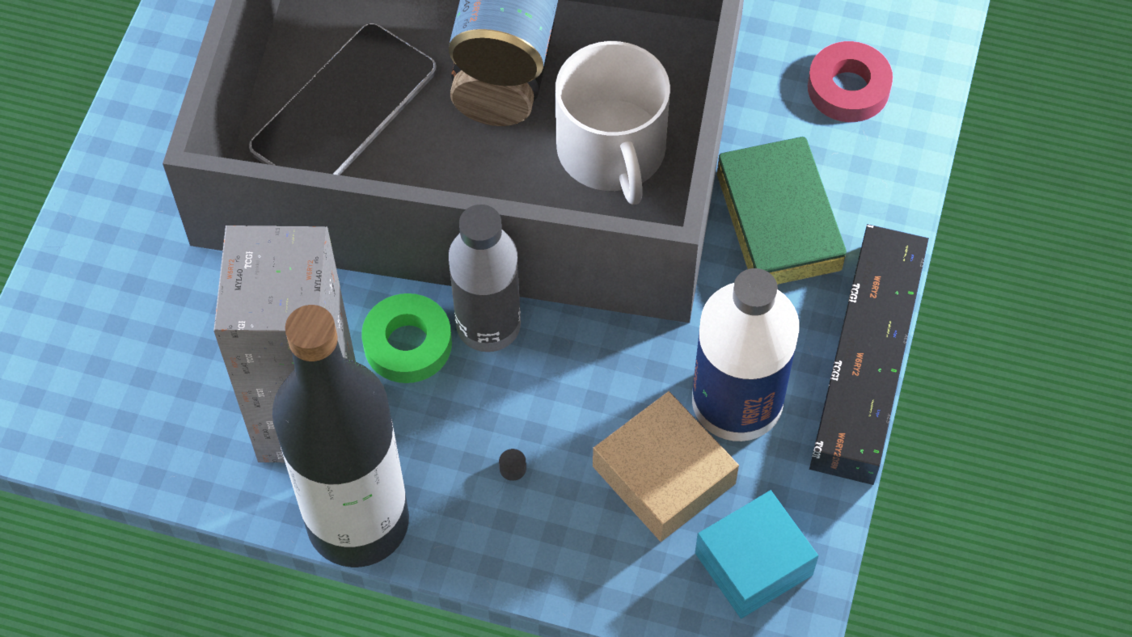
[INFO] the bottle seen at (x=744, y=357) depth (from camera): 1.40 m
[INFO] the sponge seen at (x=781, y=210) camera distance: 1.57 m
[INFO] the phone seen at (x=344, y=103)–the bottle seen at (x=744, y=357) distance: 0.44 m
[INFO] depth at the phone seen at (x=344, y=103): 1.64 m
[INFO] depth at the box seen at (x=665, y=466): 1.46 m
[INFO] point (x=1125, y=251) distance to camera: 2.66 m
